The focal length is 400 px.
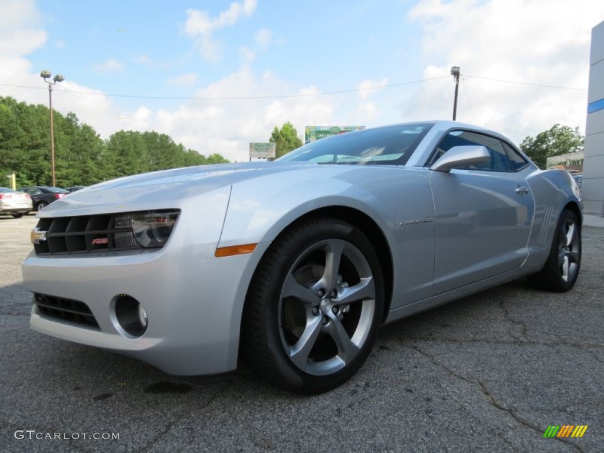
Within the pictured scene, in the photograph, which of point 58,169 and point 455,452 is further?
point 58,169

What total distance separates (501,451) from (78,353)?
2.09 m

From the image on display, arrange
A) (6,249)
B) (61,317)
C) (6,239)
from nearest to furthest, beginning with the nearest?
(61,317) → (6,249) → (6,239)

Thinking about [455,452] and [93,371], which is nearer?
[455,452]

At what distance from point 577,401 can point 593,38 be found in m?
16.3

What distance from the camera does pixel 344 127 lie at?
149 feet

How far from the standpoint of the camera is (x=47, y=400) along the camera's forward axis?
1.71 meters

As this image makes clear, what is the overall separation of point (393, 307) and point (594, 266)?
3.99m

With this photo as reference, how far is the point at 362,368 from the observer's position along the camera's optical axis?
2.01m

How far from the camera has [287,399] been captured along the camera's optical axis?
1.70 meters

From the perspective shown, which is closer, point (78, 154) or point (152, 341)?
point (152, 341)

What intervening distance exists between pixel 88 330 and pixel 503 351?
210 centimetres

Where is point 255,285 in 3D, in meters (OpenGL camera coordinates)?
(-0.18, -0.23, -1.54)

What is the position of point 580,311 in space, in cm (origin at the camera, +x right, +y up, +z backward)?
(209, -64, -299)

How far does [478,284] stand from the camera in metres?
2.58

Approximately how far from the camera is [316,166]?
1.91 meters

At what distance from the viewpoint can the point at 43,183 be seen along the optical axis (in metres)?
40.7

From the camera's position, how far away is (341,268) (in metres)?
1.91

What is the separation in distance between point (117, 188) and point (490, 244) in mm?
2205

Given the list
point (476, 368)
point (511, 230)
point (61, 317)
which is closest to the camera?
point (61, 317)

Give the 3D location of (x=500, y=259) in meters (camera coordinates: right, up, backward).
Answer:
(1.35, -0.22, -2.70)

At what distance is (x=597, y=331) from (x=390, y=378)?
163 centimetres

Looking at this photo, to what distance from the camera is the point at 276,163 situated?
223 centimetres
